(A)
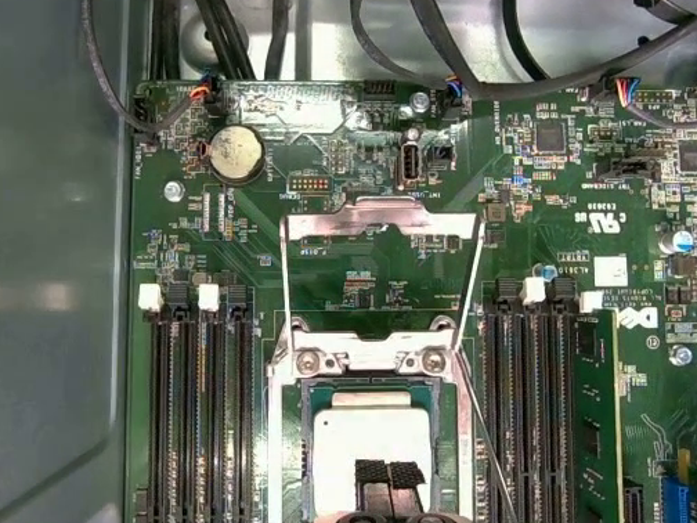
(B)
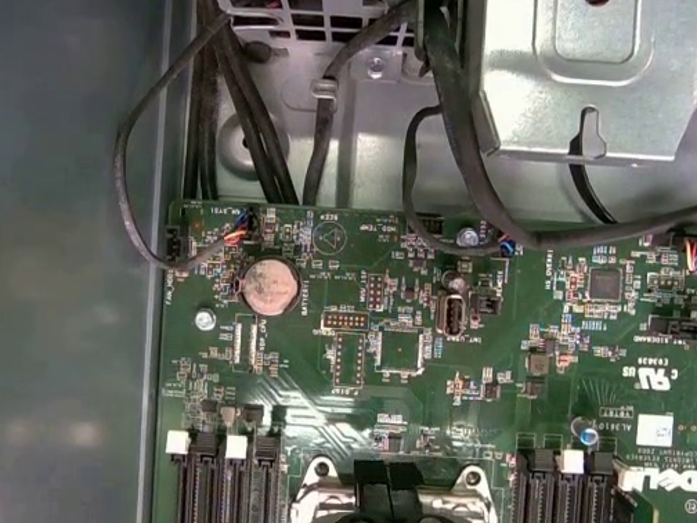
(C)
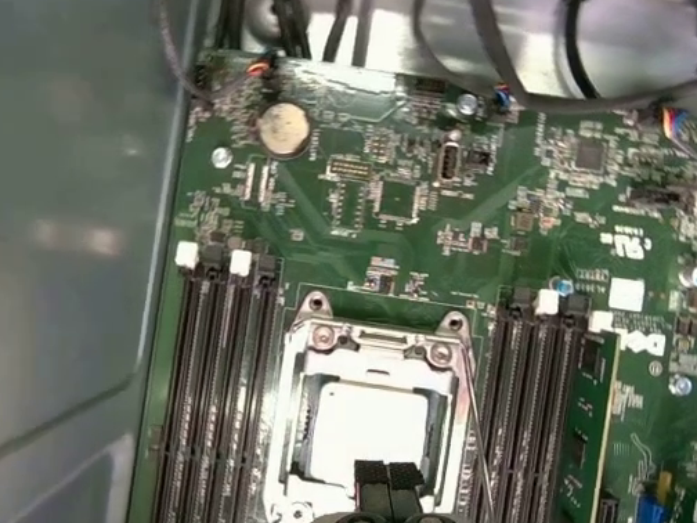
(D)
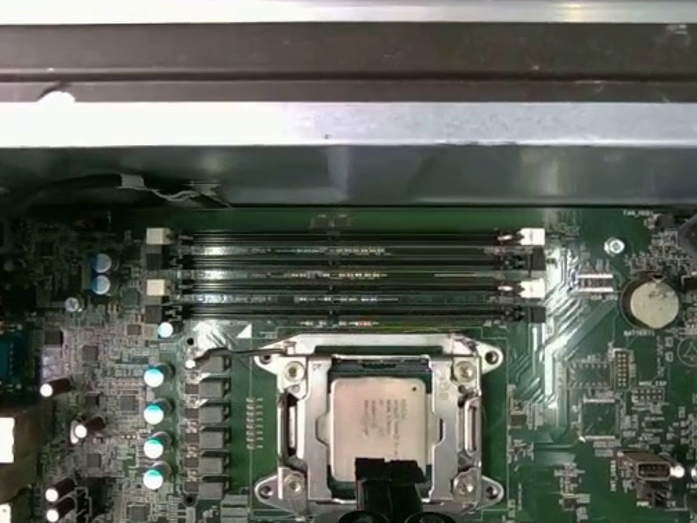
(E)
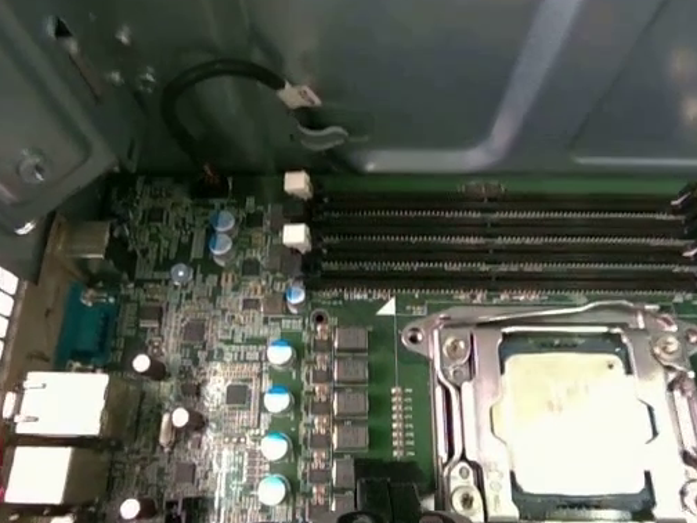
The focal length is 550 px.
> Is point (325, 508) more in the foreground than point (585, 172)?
yes
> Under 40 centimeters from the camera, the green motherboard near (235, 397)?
yes
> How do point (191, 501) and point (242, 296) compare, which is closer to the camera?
point (191, 501)
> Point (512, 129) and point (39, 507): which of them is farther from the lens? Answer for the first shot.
point (512, 129)
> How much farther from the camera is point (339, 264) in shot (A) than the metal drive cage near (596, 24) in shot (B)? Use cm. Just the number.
9.1
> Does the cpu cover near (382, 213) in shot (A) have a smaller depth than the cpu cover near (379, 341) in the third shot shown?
yes
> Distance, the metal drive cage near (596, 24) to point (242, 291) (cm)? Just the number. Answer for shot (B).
13.6
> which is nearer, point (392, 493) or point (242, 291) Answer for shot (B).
point (392, 493)
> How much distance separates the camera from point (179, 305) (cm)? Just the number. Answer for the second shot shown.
20.3
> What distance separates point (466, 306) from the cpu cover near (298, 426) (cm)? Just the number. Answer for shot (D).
8.5
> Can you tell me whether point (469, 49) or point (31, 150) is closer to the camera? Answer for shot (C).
point (31, 150)
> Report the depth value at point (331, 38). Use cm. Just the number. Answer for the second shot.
20.1
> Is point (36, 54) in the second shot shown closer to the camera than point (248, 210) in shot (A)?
yes
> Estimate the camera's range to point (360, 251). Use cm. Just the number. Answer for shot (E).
19.6
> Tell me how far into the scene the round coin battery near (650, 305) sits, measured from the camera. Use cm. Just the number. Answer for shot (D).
22.5
